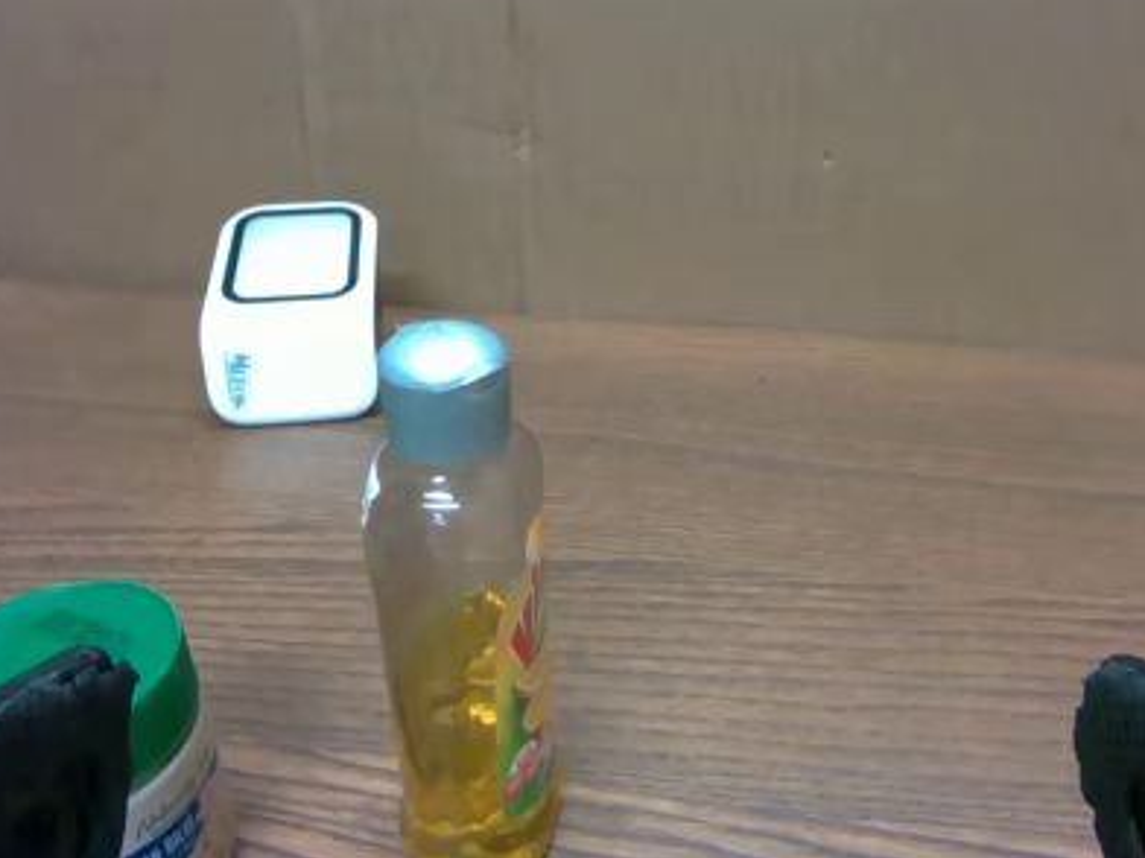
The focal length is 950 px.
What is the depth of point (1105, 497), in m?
0.457
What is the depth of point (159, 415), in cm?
52.2
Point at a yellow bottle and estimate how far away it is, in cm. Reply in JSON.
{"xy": [457, 480], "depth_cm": 22.5}
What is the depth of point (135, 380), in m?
0.563
